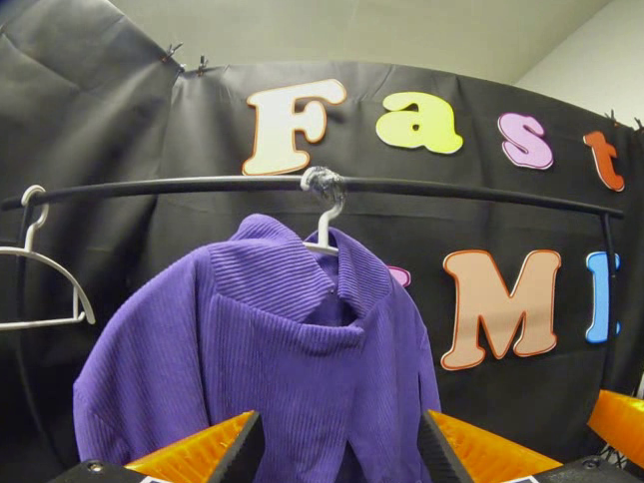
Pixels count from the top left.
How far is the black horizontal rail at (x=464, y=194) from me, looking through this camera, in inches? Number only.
13.2

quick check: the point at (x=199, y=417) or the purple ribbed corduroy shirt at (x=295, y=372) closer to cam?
point at (x=199, y=417)

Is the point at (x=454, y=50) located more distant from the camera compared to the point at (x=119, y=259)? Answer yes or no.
Yes.

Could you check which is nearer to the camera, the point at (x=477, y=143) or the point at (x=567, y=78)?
point at (x=477, y=143)

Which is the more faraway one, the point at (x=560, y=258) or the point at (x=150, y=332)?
point at (x=560, y=258)

